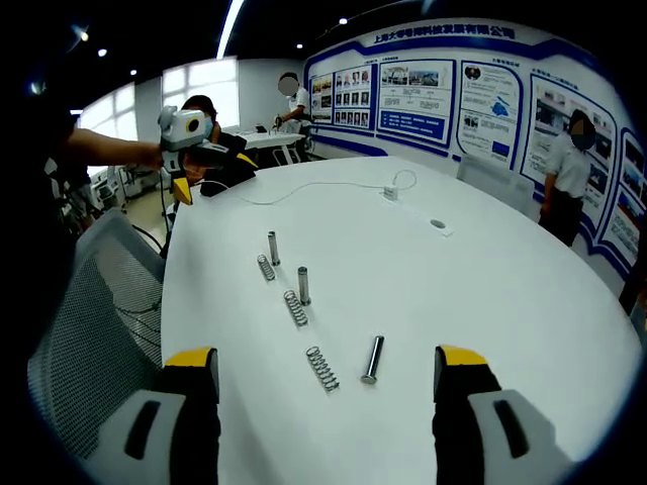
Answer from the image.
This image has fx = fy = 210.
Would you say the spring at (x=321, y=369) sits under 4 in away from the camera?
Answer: No.
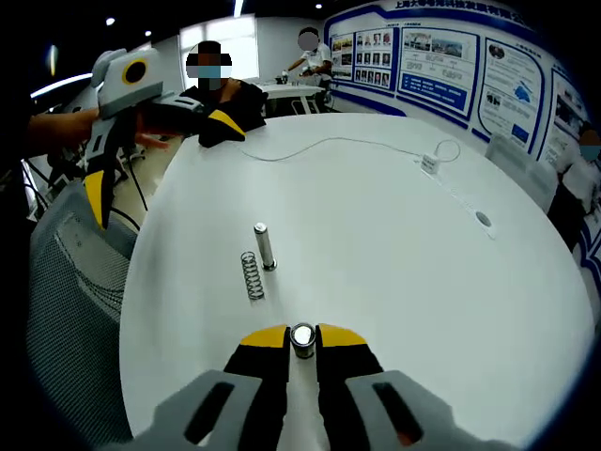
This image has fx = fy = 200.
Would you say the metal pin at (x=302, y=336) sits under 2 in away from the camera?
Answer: No.
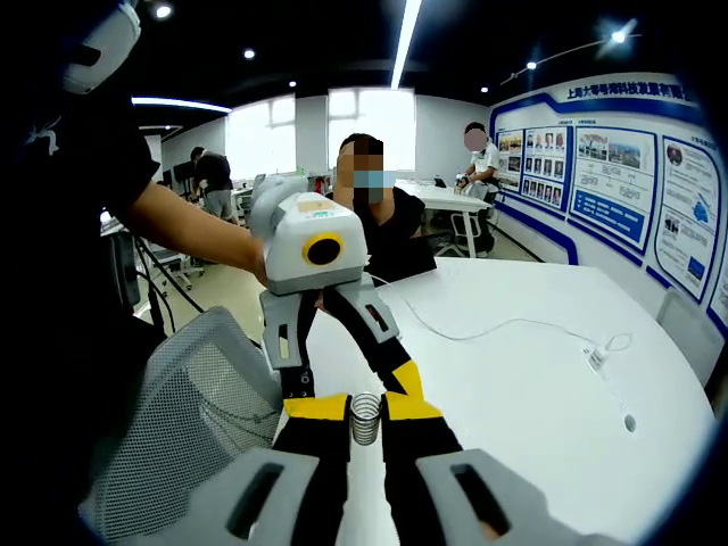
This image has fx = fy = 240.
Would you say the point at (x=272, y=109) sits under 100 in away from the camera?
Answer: No.
